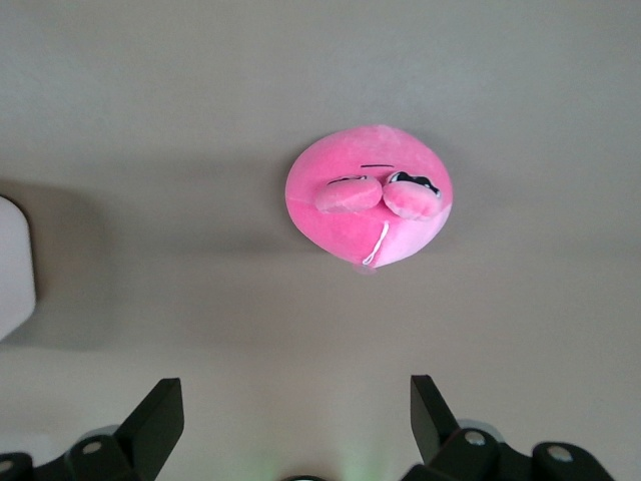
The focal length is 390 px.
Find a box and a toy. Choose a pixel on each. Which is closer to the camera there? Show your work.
Box: at (15, 266), depth: about 49.6 cm
Toy: at (369, 195), depth: about 33.3 cm
Depths: 33.3 < 49.6
Closer: toy
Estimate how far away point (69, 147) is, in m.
0.50
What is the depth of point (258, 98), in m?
0.48
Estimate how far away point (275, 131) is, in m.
0.49
